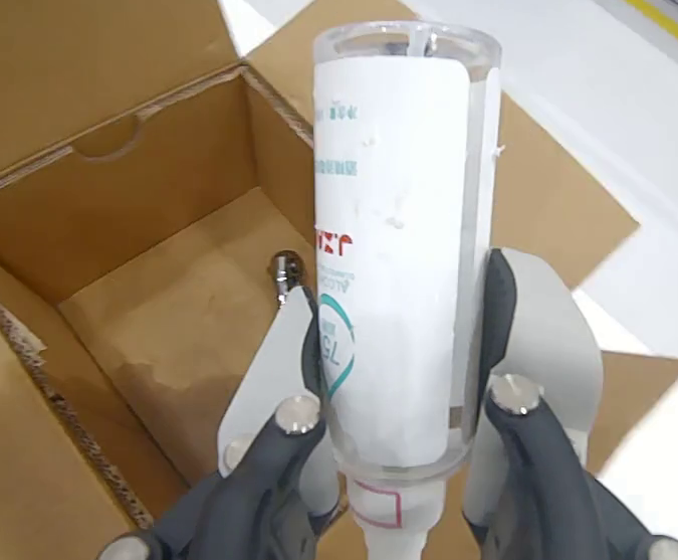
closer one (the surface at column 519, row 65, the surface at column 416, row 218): The surface at column 416, row 218
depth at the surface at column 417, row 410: 10.2 centimetres
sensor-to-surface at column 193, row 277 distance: 47.6 centimetres
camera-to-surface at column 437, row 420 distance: 10.4 centimetres
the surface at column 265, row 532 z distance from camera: 7.4 centimetres
